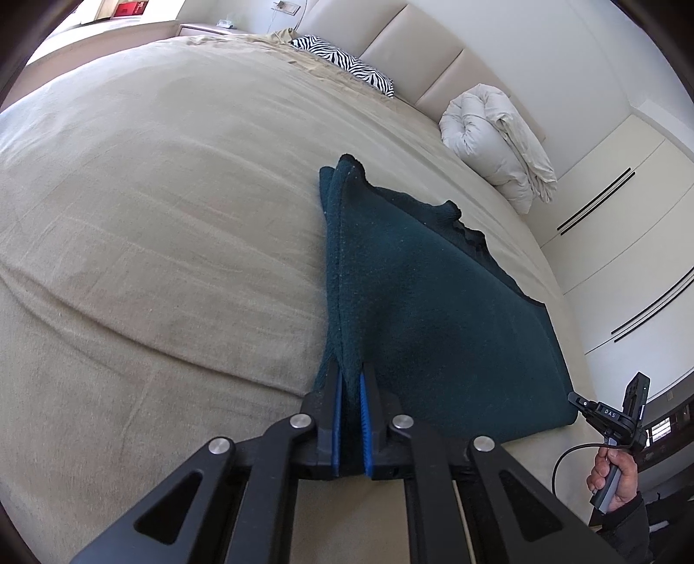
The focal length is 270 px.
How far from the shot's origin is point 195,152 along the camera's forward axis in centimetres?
14.6

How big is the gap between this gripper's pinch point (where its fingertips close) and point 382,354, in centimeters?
2.6

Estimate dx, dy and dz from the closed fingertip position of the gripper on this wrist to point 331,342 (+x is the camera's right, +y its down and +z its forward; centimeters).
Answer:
(-0.7, -1.2, 0.3)

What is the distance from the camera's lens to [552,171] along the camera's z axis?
0.923 m

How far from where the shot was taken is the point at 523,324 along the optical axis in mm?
294

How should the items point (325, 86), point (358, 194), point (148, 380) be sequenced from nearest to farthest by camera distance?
point (148, 380)
point (358, 194)
point (325, 86)

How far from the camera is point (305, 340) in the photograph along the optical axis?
13.0cm

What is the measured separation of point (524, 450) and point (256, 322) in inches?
11.33

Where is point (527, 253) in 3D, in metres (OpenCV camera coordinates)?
(0.581, -0.145, 0.700)

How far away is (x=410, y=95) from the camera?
46.71 inches

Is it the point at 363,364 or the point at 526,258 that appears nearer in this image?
the point at 363,364

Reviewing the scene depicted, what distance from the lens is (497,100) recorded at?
0.823 metres

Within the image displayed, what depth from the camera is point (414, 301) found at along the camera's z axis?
0.605 feet

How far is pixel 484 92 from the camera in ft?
2.966

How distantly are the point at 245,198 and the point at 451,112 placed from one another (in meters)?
1.533

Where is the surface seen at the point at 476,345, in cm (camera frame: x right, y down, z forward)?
(11.0, 4.1, 20.5)

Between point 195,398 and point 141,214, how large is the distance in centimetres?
9.8

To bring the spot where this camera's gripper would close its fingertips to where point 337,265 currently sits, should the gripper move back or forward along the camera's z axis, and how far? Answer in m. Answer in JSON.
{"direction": "forward", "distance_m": 0.030}

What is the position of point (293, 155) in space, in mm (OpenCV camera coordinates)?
(-49, -131, 215)

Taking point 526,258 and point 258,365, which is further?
point 526,258

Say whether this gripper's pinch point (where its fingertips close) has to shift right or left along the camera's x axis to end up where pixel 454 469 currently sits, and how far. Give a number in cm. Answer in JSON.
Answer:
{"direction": "right", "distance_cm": 3.1}

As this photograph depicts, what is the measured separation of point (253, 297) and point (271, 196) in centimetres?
8.4

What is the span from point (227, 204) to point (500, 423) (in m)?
0.263

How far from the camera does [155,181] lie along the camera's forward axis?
0.383ft

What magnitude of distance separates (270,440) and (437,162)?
0.731 metres

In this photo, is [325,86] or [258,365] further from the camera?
[325,86]

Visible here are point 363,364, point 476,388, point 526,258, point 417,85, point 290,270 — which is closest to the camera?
point 363,364
